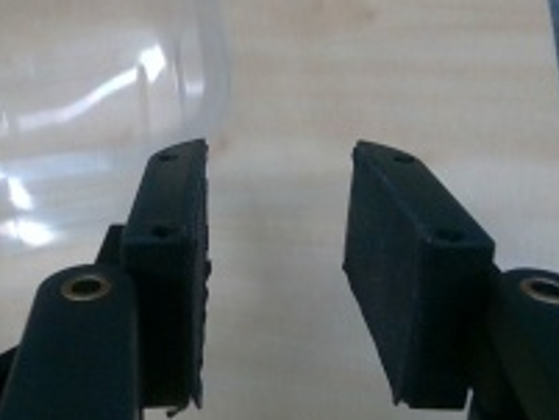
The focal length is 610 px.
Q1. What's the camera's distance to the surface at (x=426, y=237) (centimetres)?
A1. 7.7

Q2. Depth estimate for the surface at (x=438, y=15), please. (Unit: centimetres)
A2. 22.3

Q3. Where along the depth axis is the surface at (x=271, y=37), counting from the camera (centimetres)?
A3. 22.1

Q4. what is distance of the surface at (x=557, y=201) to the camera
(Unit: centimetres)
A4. 18.6

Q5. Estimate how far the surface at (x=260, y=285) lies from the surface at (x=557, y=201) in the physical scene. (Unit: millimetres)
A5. 91

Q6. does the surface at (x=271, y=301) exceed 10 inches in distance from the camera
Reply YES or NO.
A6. NO.

